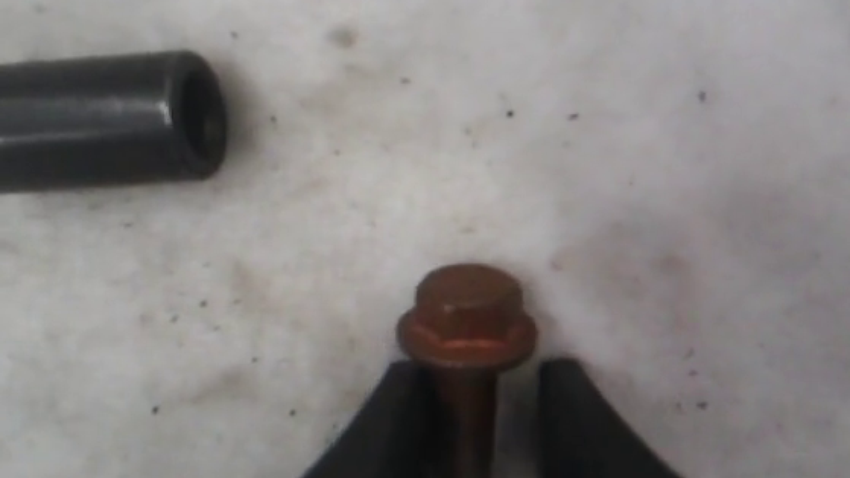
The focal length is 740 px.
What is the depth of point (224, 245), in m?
0.112
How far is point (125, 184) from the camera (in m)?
0.099
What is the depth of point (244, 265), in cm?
11.3
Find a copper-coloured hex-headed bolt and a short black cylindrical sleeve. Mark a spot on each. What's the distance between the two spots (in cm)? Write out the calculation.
Copper-coloured hex-headed bolt: pixel (466, 332), depth ~ 9.9 cm
Short black cylindrical sleeve: pixel (107, 119), depth ~ 9.3 cm
Gap in the image plane ~ 5.2 cm
Depth gap = 9.9 - 9.3 = 0.6 cm
Distance = sqrt(gap in the image plane**2 + depth gap**2) = sqrt(5.2**2 + 0.6**2) = 5.2 cm
